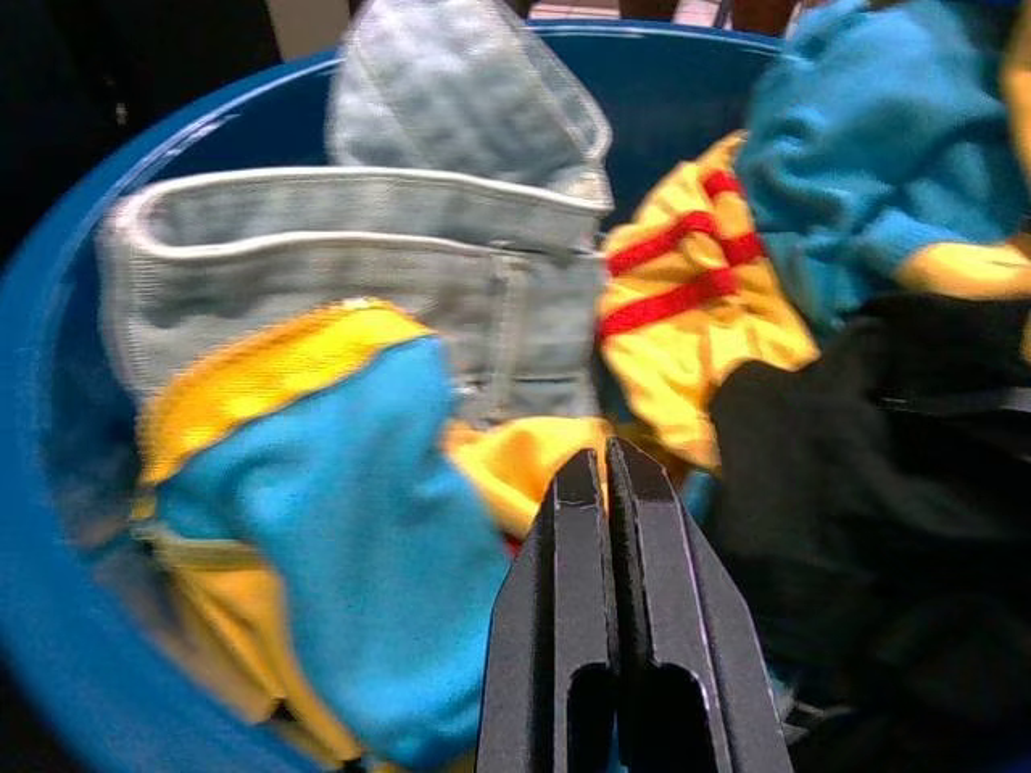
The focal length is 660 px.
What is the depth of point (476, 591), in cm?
14.5
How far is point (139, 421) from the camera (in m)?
0.162
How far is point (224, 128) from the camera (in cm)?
21.5
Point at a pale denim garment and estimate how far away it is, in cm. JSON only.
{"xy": [216, 256], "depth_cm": 14.4}
